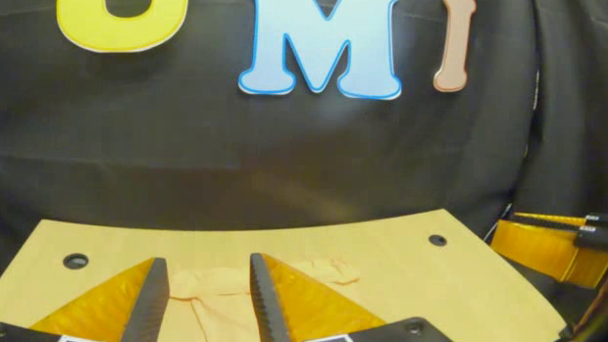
Question: Could you estimate how far the spot at pixel [329, 144] is from the camera?
Answer: 88.4 centimeters

Question: How far would I have to move to get from the spot at pixel [385, 26] to the spot at pixel [329, 144] in a straight line?
Answer: 41.6 centimeters

Question: Depth of the spot at pixel [349, 19] from the viewer?
Answer: 74.4 centimeters

Question: How far is the spot at pixel [198, 123] from where the picture was taken?
Answer: 72.2 centimeters

